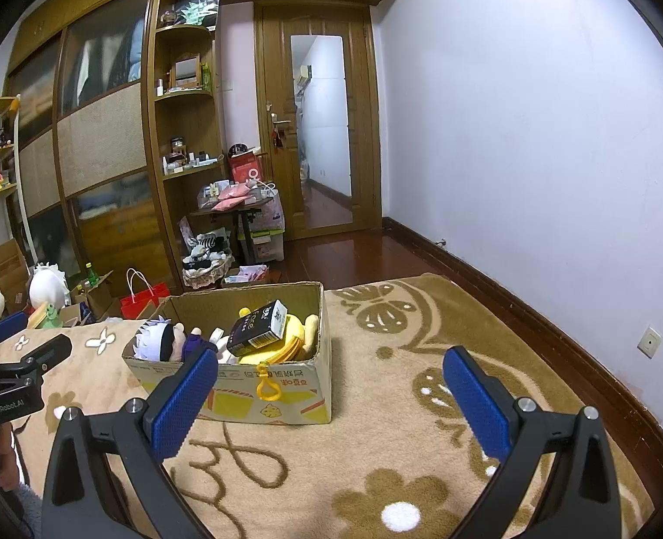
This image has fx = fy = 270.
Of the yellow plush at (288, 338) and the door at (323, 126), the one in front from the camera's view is the yellow plush.
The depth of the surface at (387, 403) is 29.0cm.
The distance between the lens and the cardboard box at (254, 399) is 25.0cm.
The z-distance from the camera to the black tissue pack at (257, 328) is 25.2cm.
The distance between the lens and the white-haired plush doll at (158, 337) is 27.0cm.
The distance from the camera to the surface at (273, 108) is 163.4cm.
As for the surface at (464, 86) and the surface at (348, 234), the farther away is the surface at (348, 234).
